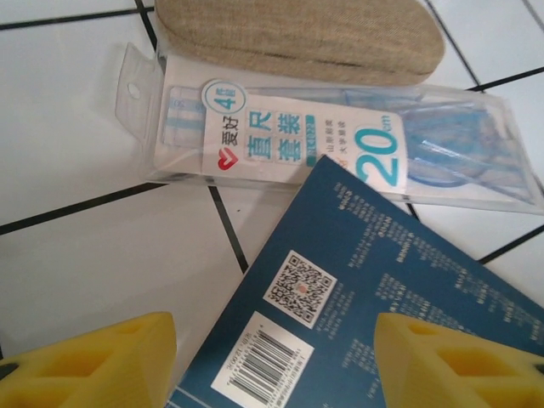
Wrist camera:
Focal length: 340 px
(1) How far back from the lens is the spot at (87,342), in millimeters? A rough figure will do. Number only.
Solution: 74
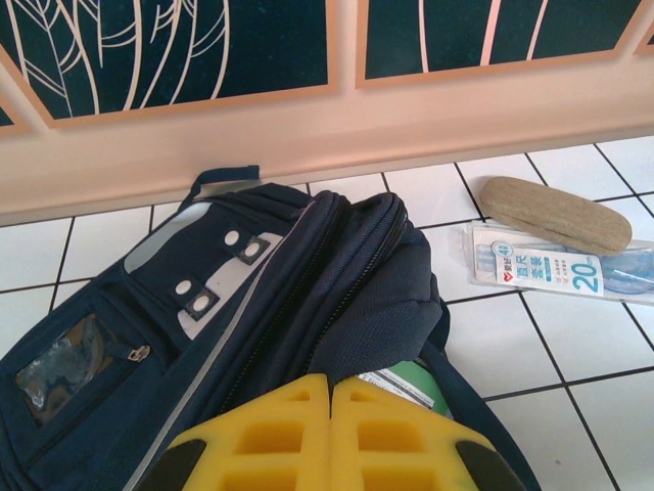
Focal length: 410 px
(2) How far back from the lens is the spot at (333,387), in millimeters? A rough figure will do. Number only.
Solution: 83
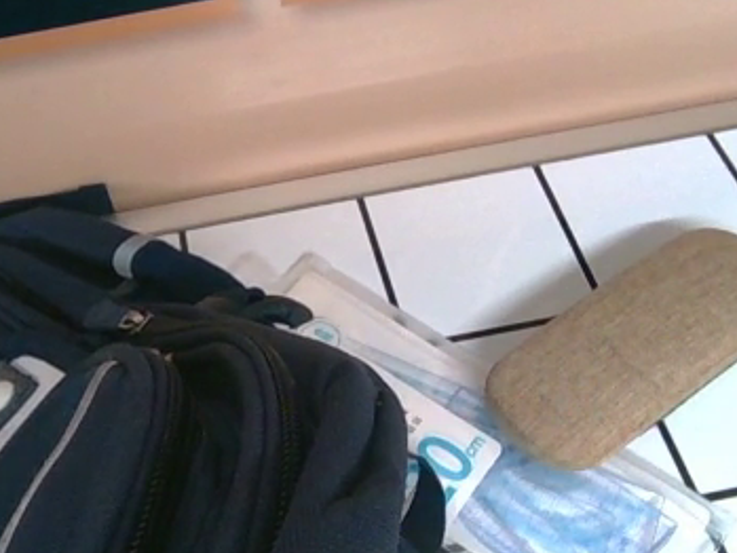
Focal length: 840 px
(3) How far back from the lens is the spot at (246,102), in millimeters? A rough figure will do. Number only.
Solution: 443
